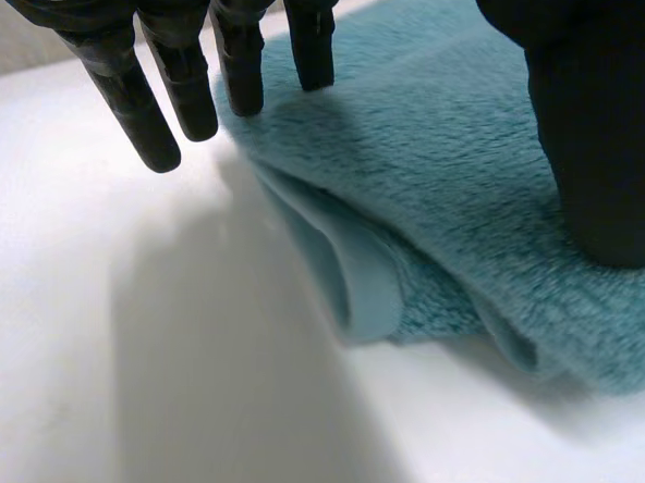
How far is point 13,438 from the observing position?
0.12m

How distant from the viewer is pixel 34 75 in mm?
509

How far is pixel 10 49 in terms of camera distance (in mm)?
523

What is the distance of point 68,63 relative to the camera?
53.4 cm

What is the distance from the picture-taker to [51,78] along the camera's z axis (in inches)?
19.51

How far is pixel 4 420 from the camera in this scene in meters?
0.13

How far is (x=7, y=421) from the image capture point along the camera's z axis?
127 millimetres

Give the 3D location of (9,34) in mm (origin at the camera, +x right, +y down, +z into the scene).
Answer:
(-378, -251, 517)

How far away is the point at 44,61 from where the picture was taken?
0.54 m

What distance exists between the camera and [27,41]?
0.53 m
